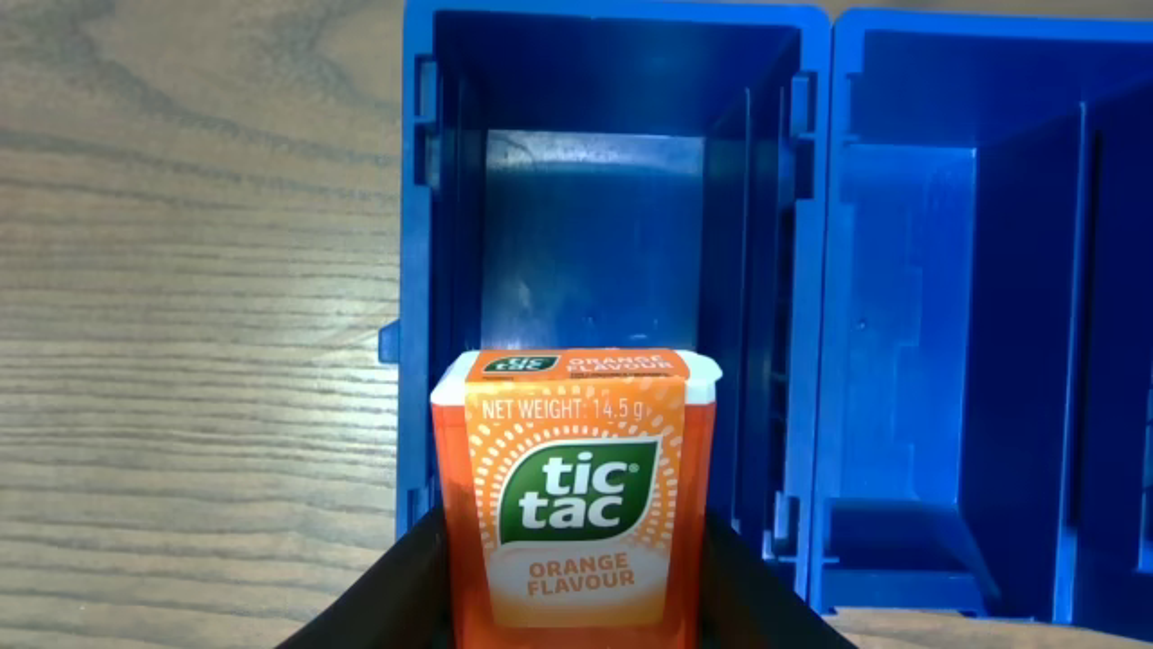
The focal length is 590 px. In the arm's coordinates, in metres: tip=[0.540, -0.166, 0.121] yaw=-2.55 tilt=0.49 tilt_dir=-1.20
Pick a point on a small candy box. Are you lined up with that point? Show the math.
Small candy box: pixel (581, 496)
Spot straight below the gripper: (565, 542)
Gap right in the image: about 0.000 m
Gap up in the image: about 0.013 m
Image right, in the arm's axes = (cos(yaw), sin(yaw)) = (cos(-2.55), sin(-2.55)) = (-0.830, -0.558)
Image up, in the arm's axes = (-sin(yaw), cos(yaw)) = (0.558, -0.830)
Move = gap right * image right + gap up * image up = 0.000 * (-0.830, -0.558) + 0.013 * (0.558, -0.830) = (0.007, -0.011) m
Goal = tip + move = (0.540, -0.166) + (0.007, -0.011) = (0.547, -0.177) m
Length of the move = sqrt(0.007^2 + (-0.011)^2) = 0.013 m
Lined up (within 0.02 m)? 0.013 < 0.02, so yes
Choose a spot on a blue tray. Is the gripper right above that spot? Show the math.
Blue tray: pixel (418, 271)
Spot straight below the gripper: (565, 542)
Gap right in the image: about -0.032 m
Gap up in the image: about 0.048 m
Image right, in the arm's axes = (cos(yaw), sin(yaw)) = (cos(-2.55), sin(-2.55)) = (-0.830, -0.558)
Image up, in the arm's axes = (-sin(yaw), cos(yaw)) = (0.558, -0.830)
Move = gap right * image right + gap up * image up = -0.032 * (-0.830, -0.558) + 0.048 * (0.558, -0.830) = (0.053, -0.022) m
Goal = tip + move = (0.540, -0.166) + (0.053, -0.022) = (0.593, -0.188) m
Length of the move = sqrt(0.053^2 + (-0.022)^2) = 0.057 m
Lined up (within 0.02 m)? 0.057 >= 0.02, so no
